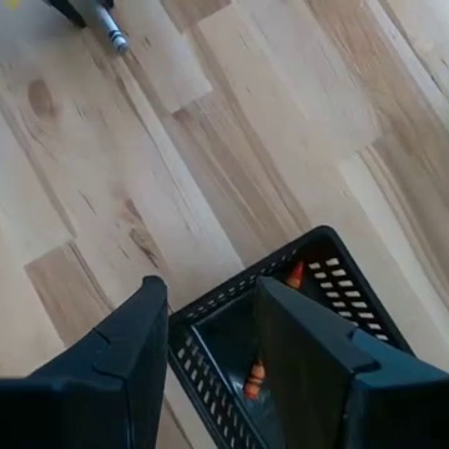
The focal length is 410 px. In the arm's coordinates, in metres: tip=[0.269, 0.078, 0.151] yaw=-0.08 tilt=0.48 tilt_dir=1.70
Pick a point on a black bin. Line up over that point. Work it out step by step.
Black bin: pixel (226, 339)
Where the gripper would land: (221, 280)
Gap right in the image ≈ 0.003 m
Gap up in the image ≈ -0.040 m
Image right, in the arm's axes = (cos(yaw), sin(yaw)) = (cos(-0.08), sin(-0.08)) = (0.997, -0.080)
Image up, in the arm's axes = (-sin(yaw), cos(yaw)) = (0.080, 0.997)
Move = gap right × image right + gap up × image up = 0.003 × (0.997, -0.080) + (-0.040) × (0.080, 0.997) = (0.000, -0.040) m
Goal = tip + move = (0.269, 0.078) + (0.000, -0.040) = (0.269, 0.038) m
Length of the move = √(0.000² + (-0.040)²) = 0.040 m
Lined up to begin with (within 0.02 m)? 0.040 ≥ 0.02, so no
